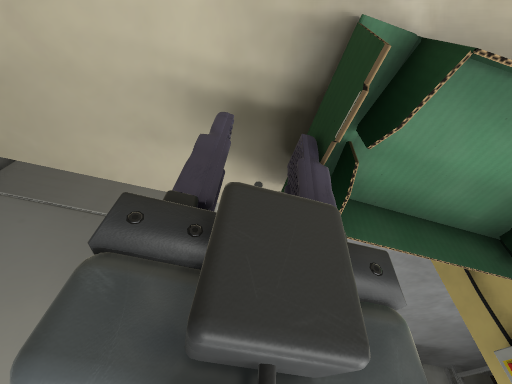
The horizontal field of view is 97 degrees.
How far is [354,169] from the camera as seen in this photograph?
0.183 metres

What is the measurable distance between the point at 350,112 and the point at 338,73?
4.9 centimetres

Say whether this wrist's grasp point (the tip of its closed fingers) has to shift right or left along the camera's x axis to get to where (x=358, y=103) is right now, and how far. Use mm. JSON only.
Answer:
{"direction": "right", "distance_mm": 42}

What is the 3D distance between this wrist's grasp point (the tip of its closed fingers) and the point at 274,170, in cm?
9.7

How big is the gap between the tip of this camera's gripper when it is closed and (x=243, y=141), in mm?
80

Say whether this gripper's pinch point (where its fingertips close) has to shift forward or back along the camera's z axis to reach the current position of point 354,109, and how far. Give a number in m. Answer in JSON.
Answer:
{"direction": "back", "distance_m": 0.049}

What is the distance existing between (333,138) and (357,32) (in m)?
0.063

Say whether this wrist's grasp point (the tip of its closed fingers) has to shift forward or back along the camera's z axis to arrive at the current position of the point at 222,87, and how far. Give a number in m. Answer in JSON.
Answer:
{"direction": "forward", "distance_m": 0.043}

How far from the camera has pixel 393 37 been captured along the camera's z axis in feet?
0.493

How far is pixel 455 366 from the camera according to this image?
319.2 cm

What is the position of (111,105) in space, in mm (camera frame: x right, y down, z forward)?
(-140, -84, 219)

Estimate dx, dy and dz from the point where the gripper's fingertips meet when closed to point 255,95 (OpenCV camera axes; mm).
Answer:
(-5, -51, 45)

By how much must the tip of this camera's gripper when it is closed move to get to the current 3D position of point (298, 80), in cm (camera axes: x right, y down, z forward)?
(3.0, -5.8, 3.3)

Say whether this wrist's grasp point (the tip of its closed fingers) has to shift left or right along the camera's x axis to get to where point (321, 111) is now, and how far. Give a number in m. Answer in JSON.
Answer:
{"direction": "right", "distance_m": 0.040}

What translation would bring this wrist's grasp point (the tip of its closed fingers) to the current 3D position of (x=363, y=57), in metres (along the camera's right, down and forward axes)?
(0.046, -0.030, -0.047)

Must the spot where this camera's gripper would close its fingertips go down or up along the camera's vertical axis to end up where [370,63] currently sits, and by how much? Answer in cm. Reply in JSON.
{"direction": "up", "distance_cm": 2.2}

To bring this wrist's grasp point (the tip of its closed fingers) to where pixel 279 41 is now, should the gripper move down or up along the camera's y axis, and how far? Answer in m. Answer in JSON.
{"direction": "up", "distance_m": 0.080}

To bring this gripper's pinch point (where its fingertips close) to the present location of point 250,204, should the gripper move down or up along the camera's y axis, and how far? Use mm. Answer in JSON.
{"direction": "down", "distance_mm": 37}

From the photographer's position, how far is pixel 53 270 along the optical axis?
0.498m

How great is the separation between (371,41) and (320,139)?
5.3 centimetres
